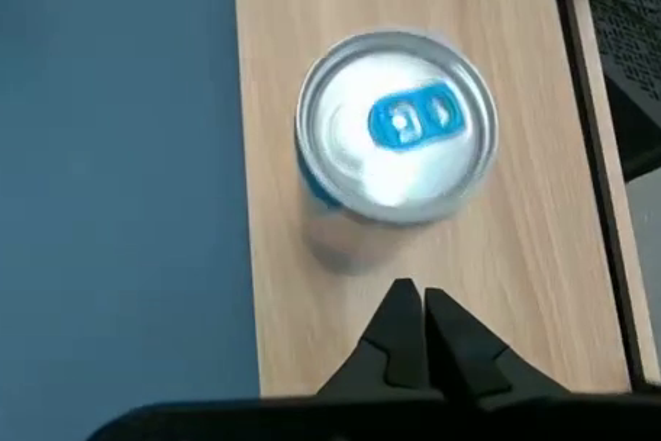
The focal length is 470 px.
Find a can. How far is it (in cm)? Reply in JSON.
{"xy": [395, 105], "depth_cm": 12.0}
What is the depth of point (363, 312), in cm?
23.7
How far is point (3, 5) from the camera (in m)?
0.288
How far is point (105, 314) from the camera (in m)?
0.262
